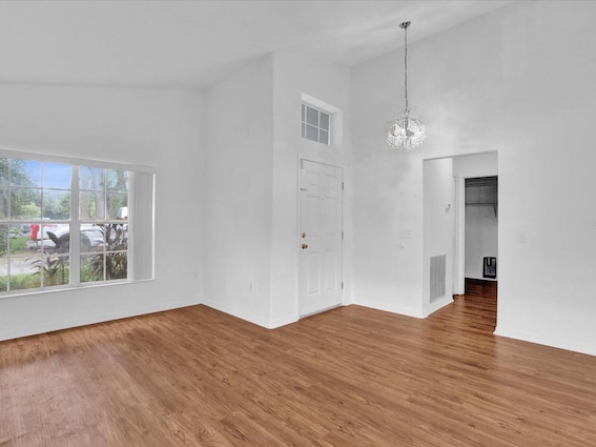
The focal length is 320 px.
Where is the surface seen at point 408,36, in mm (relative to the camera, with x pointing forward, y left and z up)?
(4320, -1463, 2483)

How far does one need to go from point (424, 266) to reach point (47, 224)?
15.9 ft

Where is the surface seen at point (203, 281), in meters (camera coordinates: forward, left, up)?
(5.27, 1.54, -0.94)

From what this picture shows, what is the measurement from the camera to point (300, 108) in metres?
4.40

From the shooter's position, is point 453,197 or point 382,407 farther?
point 453,197

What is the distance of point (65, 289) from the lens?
399 cm

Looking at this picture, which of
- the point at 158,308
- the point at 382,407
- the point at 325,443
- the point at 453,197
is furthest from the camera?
the point at 453,197

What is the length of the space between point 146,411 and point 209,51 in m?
3.63

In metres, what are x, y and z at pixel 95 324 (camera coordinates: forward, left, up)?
(4.15, 2.61, -1.30)

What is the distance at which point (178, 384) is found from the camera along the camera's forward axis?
2633 mm

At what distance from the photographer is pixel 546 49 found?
3.53m

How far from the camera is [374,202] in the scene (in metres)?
4.99

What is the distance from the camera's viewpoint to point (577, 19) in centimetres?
337

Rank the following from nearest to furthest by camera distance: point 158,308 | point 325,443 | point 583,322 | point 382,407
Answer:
point 325,443, point 382,407, point 583,322, point 158,308

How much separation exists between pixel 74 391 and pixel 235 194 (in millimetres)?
2865

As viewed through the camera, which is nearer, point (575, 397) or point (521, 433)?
point (521, 433)

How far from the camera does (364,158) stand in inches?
201

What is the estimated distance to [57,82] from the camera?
3778 millimetres

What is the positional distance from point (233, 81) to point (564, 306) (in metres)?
4.89

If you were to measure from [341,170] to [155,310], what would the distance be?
350cm

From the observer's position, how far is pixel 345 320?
4390 millimetres

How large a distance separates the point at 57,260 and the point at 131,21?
2.95 m

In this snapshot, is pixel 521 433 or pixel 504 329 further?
pixel 504 329
